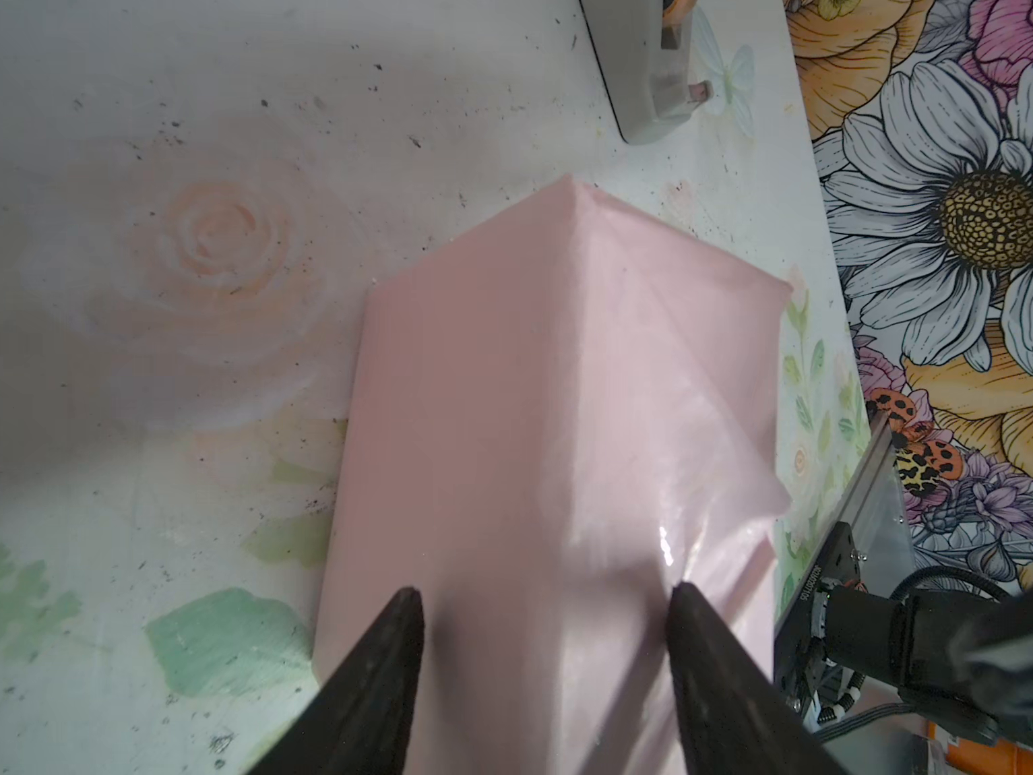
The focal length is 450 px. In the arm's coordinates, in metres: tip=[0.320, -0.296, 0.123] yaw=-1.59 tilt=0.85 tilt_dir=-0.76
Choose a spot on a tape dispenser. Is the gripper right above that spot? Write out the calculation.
Tape dispenser: at (651, 72)
Where the gripper would land: (543, 618)
Error right in the picture: about 0.144 m
Error up in the picture: about 0.230 m
Picture right, in the arm's axes = (cos(yaw), sin(yaw)) = (cos(-1.59), sin(-1.59)) = (-0.019, -1.000)
Picture up, in the arm's axes = (-sin(yaw), cos(yaw)) = (1.000, -0.019)
Move = error right * picture right + error up * picture up = 0.144 * (-0.019, -1.000) + 0.230 * (1.000, -0.019) = (0.227, -0.148) m
Goal = tip + move = (0.320, -0.296) + (0.227, -0.148) = (0.547, -0.444) m
Length of the move = sqrt(0.227^2 + (-0.148)^2) = 0.271 m
Lined up (within 0.02 m)? 0.271 >= 0.02, so no
